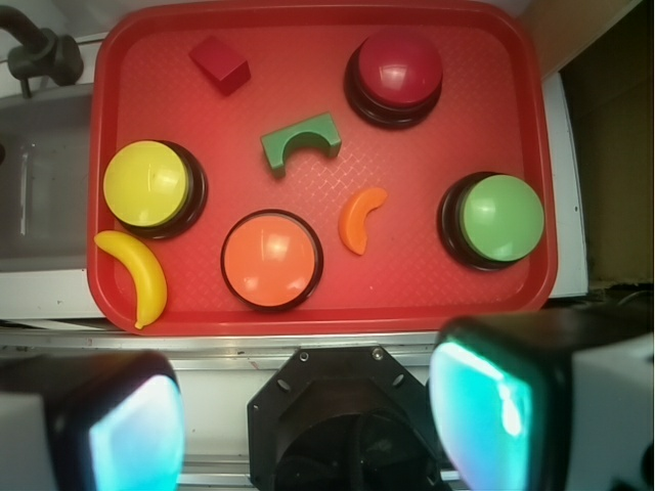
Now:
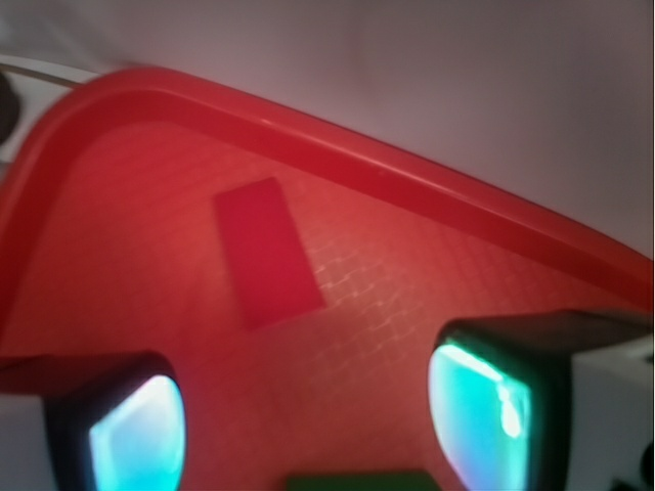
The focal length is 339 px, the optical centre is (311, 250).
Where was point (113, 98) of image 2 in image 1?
[131, 34]
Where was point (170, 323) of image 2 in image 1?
[195, 119]
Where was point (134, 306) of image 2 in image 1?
[176, 118]
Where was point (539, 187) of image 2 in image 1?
out of view
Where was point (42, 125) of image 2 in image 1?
[102, 57]
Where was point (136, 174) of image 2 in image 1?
[154, 65]
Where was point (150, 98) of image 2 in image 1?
[148, 28]
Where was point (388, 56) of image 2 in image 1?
out of view
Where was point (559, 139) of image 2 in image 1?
out of view
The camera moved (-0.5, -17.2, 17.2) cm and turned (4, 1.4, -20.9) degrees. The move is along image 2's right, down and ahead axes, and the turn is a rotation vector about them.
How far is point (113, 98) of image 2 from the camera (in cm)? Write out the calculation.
Match in image 1: (131, 34)
Lens distortion: too large to triangulate
Depth by eye ≈ 16.3 cm
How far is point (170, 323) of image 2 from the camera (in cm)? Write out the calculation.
Match in image 1: (195, 119)
Lens distortion: small
Without the rotation = (195, 119) rotated by (-4, -1.4, 20.9) degrees = (238, 111)
Disparity in y = 111 − 323 = -212 px
Pixels from centre = 111 − 250 = -139 px
Depth = (focal length × move down − pixels from centre × move ahead) / disparity = (339 × (-17.2) − (-139) × 17.2) / (-212) = (-5830.8 − (-2390.8)) / (-212) = -3440 / (-212) = 16.2 cm
